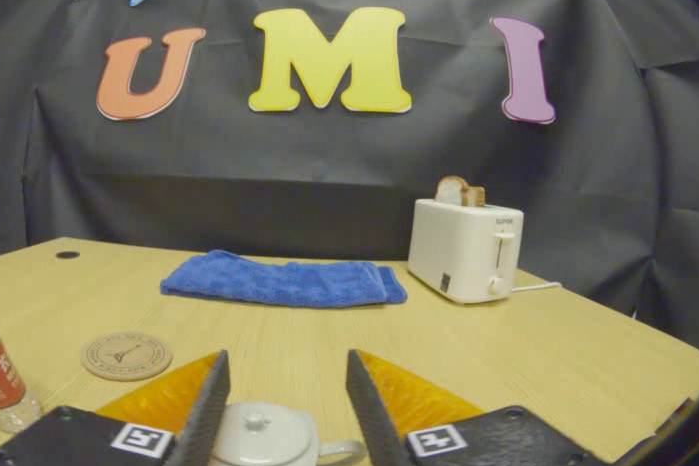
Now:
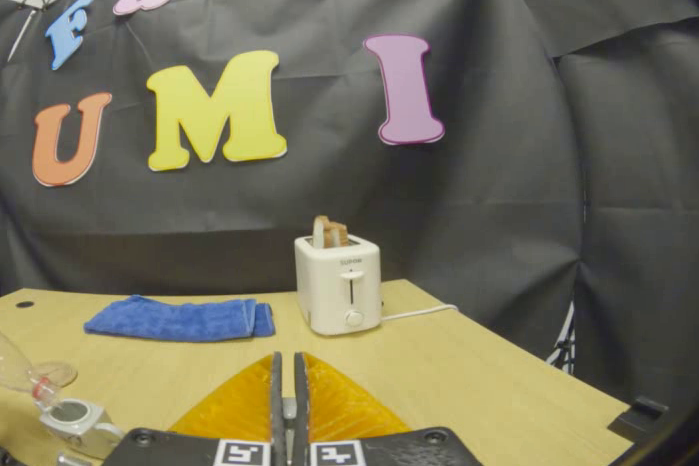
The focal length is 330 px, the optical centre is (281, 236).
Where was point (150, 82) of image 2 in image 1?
[258, 20]
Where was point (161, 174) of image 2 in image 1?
[263, 115]
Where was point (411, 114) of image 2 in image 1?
[530, 94]
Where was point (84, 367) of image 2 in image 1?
[170, 336]
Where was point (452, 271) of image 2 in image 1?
[546, 255]
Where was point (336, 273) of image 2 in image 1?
[490, 232]
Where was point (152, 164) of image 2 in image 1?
[253, 103]
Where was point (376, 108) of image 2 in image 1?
[500, 81]
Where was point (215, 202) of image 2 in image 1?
[326, 152]
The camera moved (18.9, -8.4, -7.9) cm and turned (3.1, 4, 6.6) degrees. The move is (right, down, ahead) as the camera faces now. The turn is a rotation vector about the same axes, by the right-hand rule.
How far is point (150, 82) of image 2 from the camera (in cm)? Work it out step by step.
Same point in image 1: (258, 20)
Lens distortion: too large to triangulate
Estimated depth ≈ 78.8 cm
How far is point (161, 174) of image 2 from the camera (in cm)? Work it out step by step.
Same point in image 1: (263, 115)
Lens distortion: too large to triangulate
Estimated depth ≈ 81.1 cm
